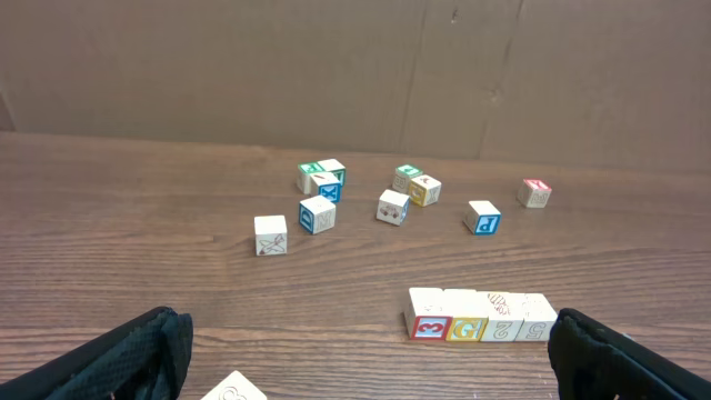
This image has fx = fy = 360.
Query: Relative to my fingertips, how far to the side is the small pale cube @ x=270, y=226?
Result: Left: 87 mm
Query: How far should the end effector advance along its axis to be level with the blue-faced cube @ x=482, y=216?
Result: 310 mm
Query: would 200 mm of forward travel leave the gripper short of the small pale cube @ x=270, y=226
(yes/no)
Result: Yes
